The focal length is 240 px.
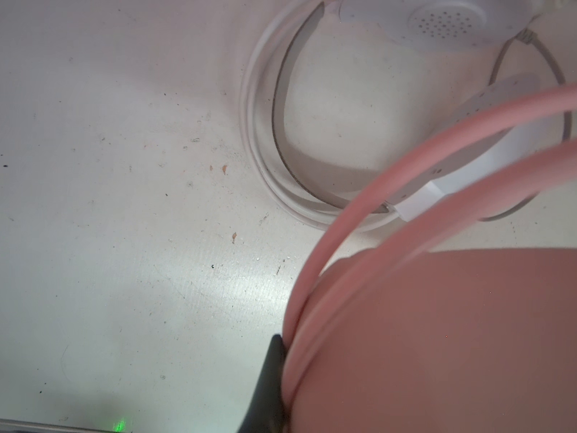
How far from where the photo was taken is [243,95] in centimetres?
21.9

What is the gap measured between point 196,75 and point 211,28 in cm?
3.9

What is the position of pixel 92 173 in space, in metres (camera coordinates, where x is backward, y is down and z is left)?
(-0.218, -0.036, 0.177)

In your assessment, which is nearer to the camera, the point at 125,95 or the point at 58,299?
the point at 125,95

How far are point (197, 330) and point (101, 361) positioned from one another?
10.2 centimetres

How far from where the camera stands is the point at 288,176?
0.785 ft

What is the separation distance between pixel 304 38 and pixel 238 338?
283 millimetres

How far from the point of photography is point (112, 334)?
0.818 feet

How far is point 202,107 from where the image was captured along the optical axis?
8.60 inches

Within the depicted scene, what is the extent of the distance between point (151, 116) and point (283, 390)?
230 millimetres

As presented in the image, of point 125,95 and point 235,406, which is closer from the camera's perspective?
point 125,95

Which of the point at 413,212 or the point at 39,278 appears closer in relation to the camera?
the point at 413,212

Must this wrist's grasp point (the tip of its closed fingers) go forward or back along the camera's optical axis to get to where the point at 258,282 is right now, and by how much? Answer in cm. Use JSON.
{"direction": "forward", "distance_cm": 16.2}

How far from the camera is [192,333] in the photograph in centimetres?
25.9

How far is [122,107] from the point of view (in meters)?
0.211

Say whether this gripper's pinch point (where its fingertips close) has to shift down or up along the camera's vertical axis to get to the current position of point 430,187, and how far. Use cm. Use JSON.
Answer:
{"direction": "up", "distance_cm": 7.2}

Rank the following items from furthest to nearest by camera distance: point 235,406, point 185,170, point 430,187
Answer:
point 235,406 → point 185,170 → point 430,187

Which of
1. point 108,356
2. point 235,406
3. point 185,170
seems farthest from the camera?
point 235,406

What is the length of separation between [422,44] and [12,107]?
1.170 ft

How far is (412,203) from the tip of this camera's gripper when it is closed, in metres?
0.159

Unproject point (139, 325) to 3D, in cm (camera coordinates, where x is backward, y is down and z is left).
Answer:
(-25.0, 10.4, 15.4)

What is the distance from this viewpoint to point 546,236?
28.7cm

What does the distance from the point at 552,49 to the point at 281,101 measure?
28.3 cm

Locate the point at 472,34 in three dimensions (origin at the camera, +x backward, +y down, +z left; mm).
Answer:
(-181, -128, -139)

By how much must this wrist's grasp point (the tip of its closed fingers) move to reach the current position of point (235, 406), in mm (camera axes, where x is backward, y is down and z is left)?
(-188, 155, 60)

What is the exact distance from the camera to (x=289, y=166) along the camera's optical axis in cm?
23.4

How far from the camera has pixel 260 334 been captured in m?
0.268
